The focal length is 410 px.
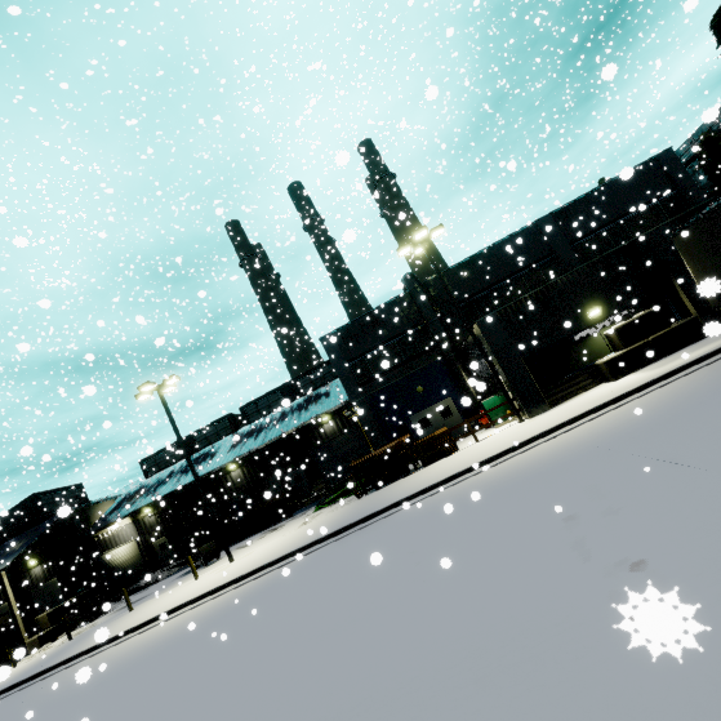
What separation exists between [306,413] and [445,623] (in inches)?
1035

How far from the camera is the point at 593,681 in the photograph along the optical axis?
11.6 feet

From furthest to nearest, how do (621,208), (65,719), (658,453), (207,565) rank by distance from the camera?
(621,208)
(207,565)
(65,719)
(658,453)

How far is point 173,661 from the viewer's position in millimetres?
9742

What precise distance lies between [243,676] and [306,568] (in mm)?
5649

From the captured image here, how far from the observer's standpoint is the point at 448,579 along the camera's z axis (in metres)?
6.91

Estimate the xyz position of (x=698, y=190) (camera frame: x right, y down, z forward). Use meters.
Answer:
(20.44, -10.21, 26.21)

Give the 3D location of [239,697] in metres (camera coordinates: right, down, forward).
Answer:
(-1.95, 5.41, 6.30)

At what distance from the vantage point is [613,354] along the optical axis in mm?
17712

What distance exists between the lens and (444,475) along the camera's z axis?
15.1 metres

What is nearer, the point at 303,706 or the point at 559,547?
the point at 303,706

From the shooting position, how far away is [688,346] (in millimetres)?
16990

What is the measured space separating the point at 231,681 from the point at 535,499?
6842 millimetres

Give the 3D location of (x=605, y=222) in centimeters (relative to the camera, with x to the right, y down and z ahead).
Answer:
(1540, -859, 2696)

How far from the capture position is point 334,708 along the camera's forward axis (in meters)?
4.84

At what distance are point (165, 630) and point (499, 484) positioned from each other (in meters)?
12.2

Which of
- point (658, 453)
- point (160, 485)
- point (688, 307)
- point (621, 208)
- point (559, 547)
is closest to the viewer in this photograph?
point (559, 547)

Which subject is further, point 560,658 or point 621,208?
point 621,208

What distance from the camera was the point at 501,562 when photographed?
660 centimetres

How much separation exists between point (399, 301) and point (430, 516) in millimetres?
18743

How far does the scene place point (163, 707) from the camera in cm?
731

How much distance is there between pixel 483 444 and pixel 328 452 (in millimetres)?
19710

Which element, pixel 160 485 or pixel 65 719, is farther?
pixel 160 485
